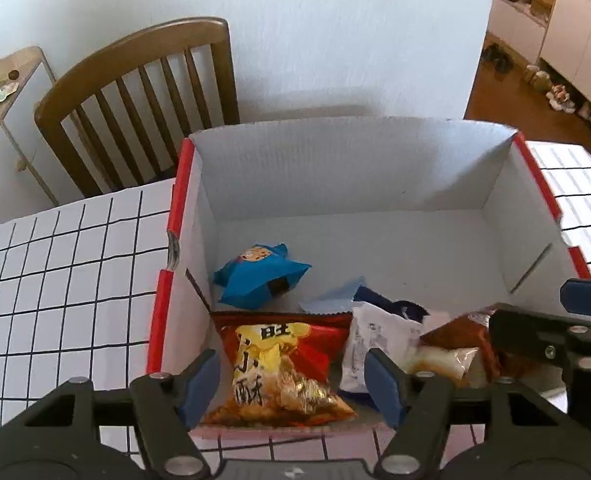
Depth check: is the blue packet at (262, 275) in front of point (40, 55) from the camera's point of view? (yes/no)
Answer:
yes
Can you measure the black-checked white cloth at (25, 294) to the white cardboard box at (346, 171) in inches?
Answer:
Around 13.9 inches.
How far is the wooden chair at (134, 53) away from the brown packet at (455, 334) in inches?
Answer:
Estimated: 29.7 inches.
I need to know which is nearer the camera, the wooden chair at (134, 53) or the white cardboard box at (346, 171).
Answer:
The white cardboard box is closer.
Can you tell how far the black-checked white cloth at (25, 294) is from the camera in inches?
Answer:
Maybe 12.5 inches.
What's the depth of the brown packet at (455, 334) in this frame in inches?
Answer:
I'd say 9.6 inches.
